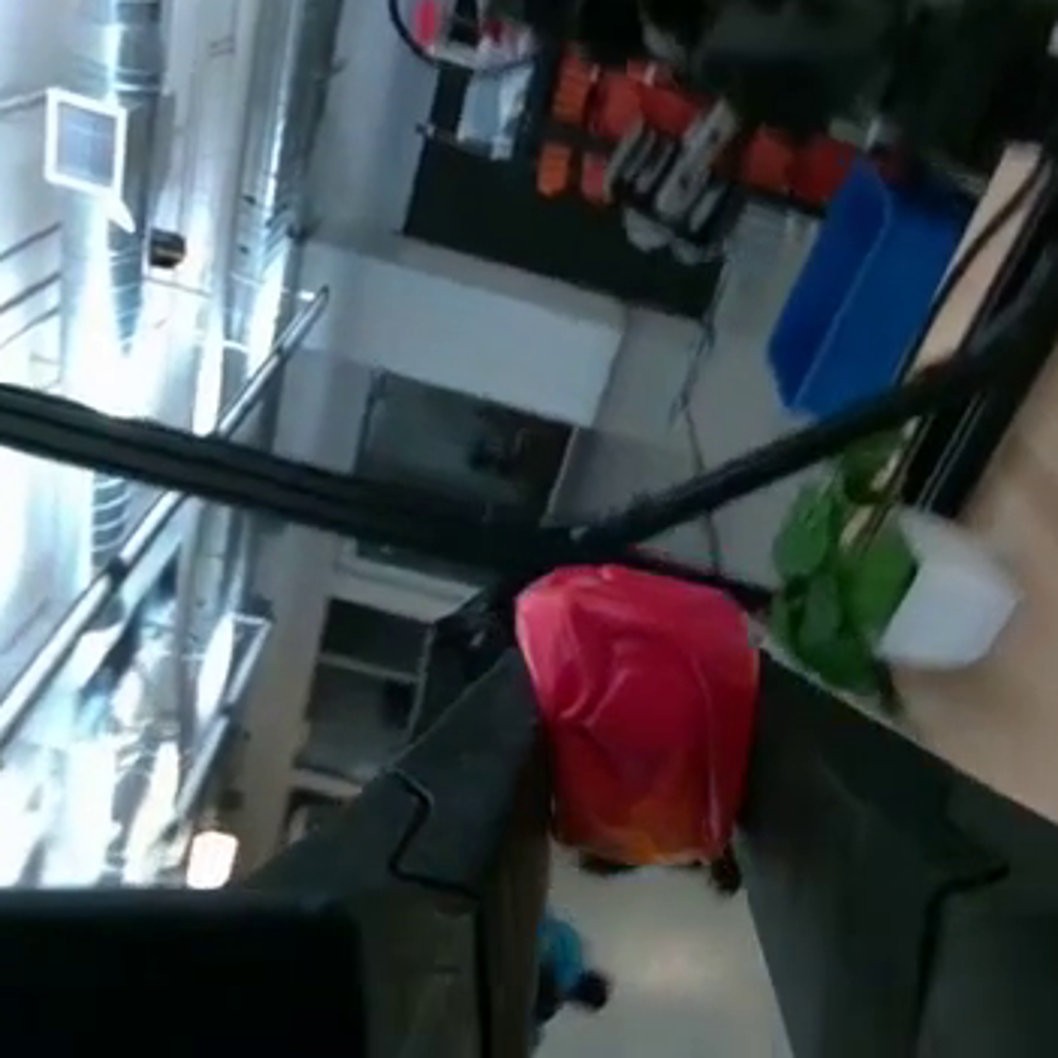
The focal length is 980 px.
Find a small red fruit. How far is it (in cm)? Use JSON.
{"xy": [640, 712], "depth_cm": 9.0}
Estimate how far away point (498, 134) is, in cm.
260.4
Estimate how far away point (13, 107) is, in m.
3.625
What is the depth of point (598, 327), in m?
5.279
